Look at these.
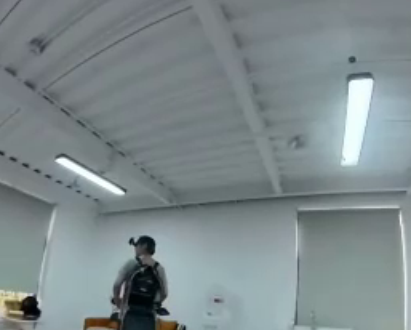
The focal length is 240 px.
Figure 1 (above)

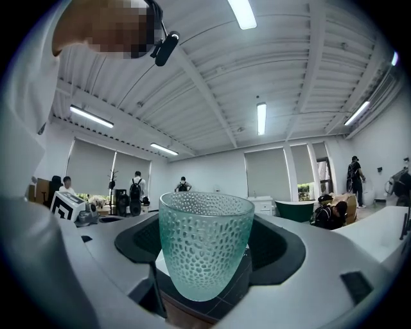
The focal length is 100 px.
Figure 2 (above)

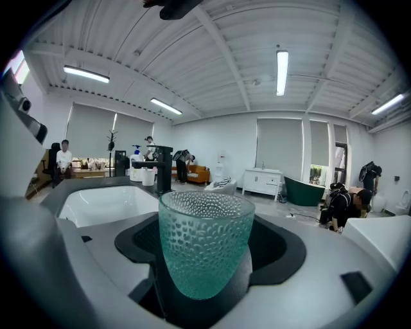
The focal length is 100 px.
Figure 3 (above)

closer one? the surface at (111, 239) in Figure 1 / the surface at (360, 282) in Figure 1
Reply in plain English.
It's the surface at (360, 282) in Figure 1.
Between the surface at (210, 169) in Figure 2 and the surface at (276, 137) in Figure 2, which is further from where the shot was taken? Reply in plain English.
The surface at (210, 169) in Figure 2 is further away.
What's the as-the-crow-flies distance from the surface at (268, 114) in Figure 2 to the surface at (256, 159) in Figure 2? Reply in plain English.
My estimate is 180 centimetres.
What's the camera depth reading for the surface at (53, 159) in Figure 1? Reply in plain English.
About 347 centimetres from the camera.
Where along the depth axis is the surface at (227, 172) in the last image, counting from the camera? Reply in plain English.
Its depth is about 346 centimetres.
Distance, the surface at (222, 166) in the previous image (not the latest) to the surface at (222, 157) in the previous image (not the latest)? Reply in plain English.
About 39 centimetres apart.
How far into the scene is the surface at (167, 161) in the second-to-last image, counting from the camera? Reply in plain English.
That's 526 centimetres.
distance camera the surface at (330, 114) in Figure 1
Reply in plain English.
The camera is 232 centimetres from the surface at (330, 114) in Figure 1.
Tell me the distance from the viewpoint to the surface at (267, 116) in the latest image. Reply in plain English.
Close to 275 centimetres.
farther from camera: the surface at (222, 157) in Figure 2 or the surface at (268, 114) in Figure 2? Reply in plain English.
the surface at (222, 157) in Figure 2
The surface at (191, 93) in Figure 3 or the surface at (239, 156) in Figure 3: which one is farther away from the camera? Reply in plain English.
The farther one is the surface at (239, 156) in Figure 3.
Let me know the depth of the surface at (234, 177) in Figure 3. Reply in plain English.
I'd say 333 centimetres.
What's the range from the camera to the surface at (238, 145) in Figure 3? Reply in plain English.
327 centimetres or so.
